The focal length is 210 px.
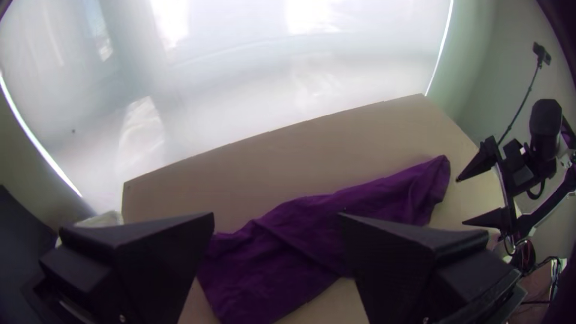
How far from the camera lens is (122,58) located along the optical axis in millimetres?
380

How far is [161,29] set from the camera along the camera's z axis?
0.380 metres

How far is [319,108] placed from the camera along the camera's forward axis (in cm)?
77.1

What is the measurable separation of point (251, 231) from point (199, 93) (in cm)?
42.6

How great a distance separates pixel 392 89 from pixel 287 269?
91.4 cm

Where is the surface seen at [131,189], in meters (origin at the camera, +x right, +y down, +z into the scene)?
(-0.413, 0.069, 0.495)

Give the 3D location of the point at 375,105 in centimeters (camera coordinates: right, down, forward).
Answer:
(36.3, -21.5, 65.4)

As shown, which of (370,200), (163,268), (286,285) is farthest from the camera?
(370,200)

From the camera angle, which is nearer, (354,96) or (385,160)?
(385,160)

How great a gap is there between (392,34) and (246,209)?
81.9 cm

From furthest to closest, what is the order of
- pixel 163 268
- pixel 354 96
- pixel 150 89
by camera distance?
pixel 354 96 → pixel 150 89 → pixel 163 268

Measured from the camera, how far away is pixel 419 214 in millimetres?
381

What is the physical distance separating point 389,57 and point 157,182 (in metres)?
0.955

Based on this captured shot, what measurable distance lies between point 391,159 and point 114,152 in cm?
88.0

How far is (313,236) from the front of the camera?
346mm

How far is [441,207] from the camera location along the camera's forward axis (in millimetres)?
396

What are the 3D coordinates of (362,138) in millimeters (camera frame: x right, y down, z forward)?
(258, -80, 557)

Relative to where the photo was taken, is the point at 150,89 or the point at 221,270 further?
the point at 150,89

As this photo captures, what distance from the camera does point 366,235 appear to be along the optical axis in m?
0.076

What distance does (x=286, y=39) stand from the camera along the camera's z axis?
52.6 centimetres

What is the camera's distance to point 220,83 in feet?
1.858

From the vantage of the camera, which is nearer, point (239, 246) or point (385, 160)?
point (239, 246)

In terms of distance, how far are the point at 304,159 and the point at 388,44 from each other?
61.0 cm
